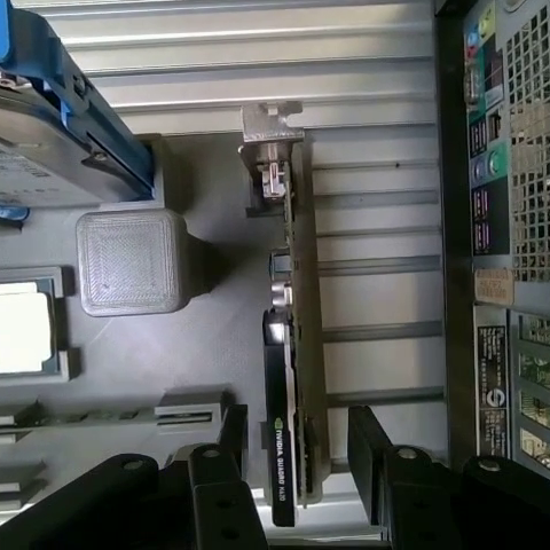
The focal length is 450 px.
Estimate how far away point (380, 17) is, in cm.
26.4
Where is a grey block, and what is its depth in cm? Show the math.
Position in the image: (131, 261)
Endpoints: (131, 208), (137, 314)
Size in the image = sqrt((137 - 131)^2 + (314 - 208)^2) = 106 px
Actual size ≈ 2.9 cm
Distance from the camera = focal length * actual size / size in the image = 450 * 2.9 / 106 = 12.3 cm
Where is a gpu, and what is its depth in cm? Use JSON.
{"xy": [284, 288], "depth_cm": 18.9}
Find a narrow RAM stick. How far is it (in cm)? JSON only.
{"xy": [85, 416], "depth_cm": 25.9}
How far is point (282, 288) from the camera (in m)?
0.19
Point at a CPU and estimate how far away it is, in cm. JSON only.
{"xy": [13, 332], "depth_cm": 24.5}
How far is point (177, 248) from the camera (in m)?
0.12
